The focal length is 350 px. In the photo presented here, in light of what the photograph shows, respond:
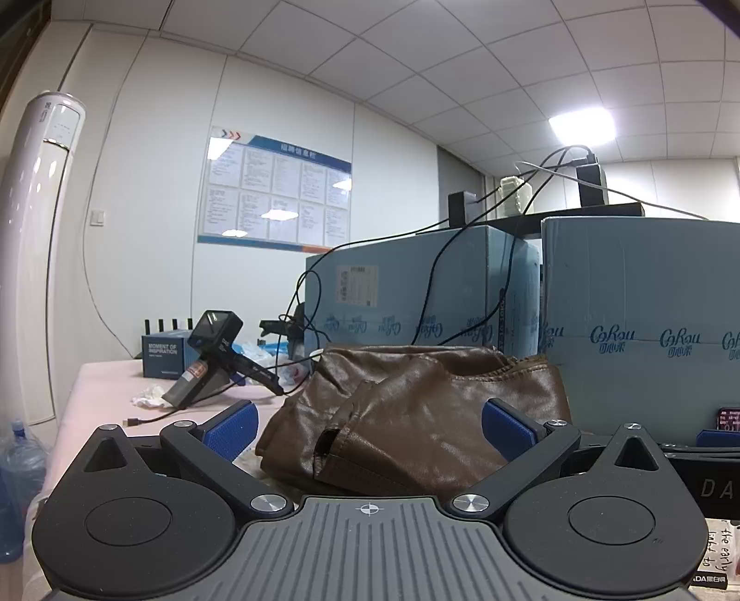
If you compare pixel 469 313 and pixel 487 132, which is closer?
pixel 469 313

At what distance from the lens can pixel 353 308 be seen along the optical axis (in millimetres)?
662

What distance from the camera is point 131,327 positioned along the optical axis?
62.83 inches

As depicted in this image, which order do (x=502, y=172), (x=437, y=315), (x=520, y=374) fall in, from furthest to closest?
(x=502, y=172) → (x=437, y=315) → (x=520, y=374)

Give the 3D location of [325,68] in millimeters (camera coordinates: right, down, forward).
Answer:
(-357, -1931, 2155)

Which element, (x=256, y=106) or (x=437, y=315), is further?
(x=256, y=106)

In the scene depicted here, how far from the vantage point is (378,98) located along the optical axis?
262.8 centimetres

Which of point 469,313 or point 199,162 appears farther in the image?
point 199,162

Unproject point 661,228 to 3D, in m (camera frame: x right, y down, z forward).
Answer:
(0.331, -0.103, 0.282)

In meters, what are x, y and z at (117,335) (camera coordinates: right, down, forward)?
(-1.408, 0.095, 1.535)

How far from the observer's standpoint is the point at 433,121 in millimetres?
2988

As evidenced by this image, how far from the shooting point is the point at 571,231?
13.83 inches

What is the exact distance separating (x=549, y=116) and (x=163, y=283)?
134.61 inches

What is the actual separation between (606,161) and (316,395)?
4.38 metres

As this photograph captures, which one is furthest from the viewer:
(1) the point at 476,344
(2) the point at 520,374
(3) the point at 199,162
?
(3) the point at 199,162

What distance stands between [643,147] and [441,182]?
7.966 ft

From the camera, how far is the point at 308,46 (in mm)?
1862

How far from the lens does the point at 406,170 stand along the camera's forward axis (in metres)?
3.13

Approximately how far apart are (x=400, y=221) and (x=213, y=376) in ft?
9.11

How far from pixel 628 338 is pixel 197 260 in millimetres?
2087

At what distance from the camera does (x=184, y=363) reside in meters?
0.66

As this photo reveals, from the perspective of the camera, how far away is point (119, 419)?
1.259ft

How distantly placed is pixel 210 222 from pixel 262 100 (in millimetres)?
1023
